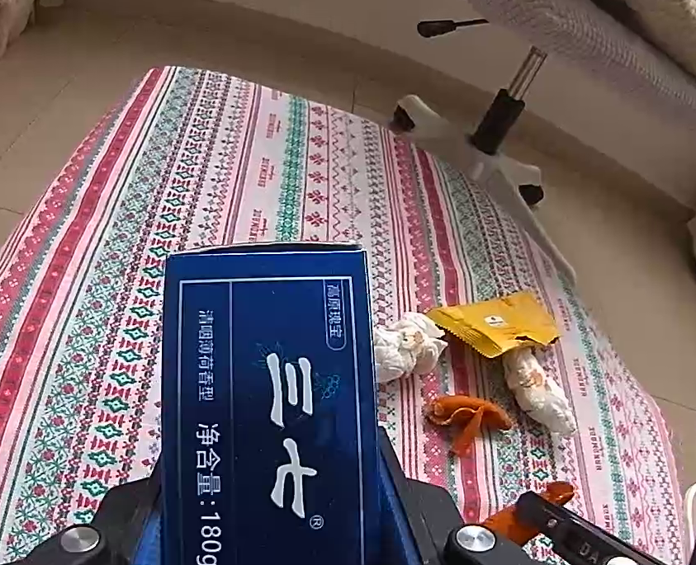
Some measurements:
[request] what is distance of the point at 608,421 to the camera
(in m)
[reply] About 0.417 metres from the camera.
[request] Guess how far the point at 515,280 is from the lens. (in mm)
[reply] The depth is 488 millimetres.
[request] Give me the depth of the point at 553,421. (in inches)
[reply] That's 14.5 inches.
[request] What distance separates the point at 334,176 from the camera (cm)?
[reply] Depth: 47.6 centimetres.
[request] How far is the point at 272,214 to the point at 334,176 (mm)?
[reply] Estimated: 86 millimetres.
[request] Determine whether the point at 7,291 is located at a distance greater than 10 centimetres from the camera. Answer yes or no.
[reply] yes
